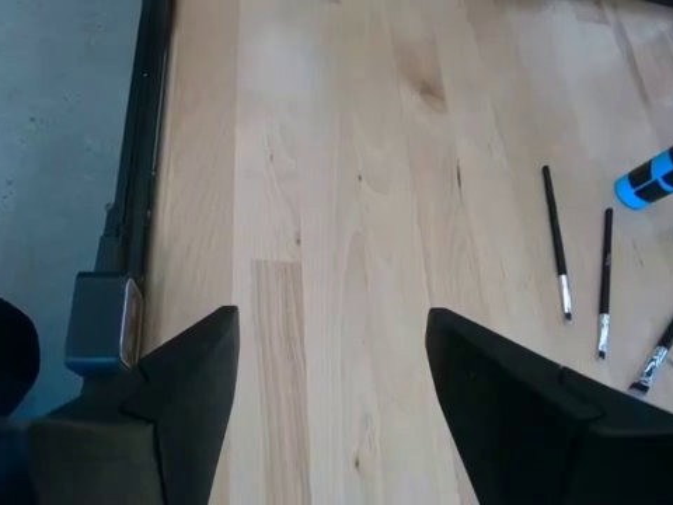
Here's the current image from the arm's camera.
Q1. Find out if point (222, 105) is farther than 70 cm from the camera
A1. no

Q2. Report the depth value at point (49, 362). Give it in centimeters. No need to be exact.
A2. 95 cm

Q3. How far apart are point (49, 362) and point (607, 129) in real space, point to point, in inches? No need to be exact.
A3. 43 in

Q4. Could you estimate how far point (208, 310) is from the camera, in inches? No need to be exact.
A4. 11 in

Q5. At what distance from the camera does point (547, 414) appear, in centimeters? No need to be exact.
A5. 7 cm

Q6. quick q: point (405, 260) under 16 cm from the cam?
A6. no

